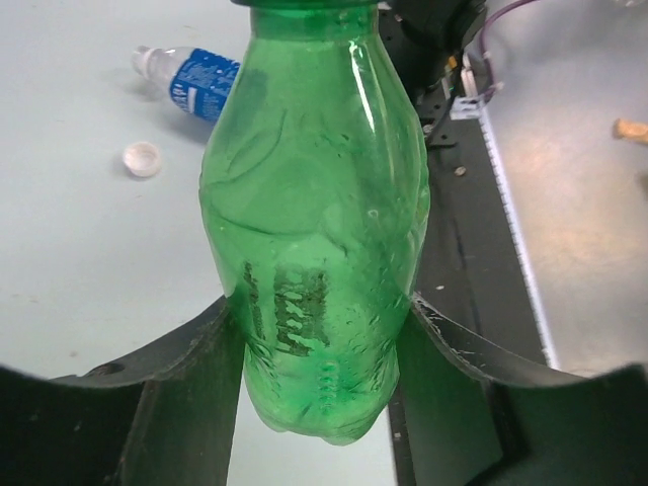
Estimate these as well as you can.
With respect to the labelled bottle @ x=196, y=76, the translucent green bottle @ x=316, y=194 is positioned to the right in the frame.
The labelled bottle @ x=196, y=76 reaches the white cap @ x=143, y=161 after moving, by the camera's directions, 2.2 inches left, 2.9 inches down and 0.5 inches forward.
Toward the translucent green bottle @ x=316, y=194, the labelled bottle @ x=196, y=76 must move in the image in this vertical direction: down.
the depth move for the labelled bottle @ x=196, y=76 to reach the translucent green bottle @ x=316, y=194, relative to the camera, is closer
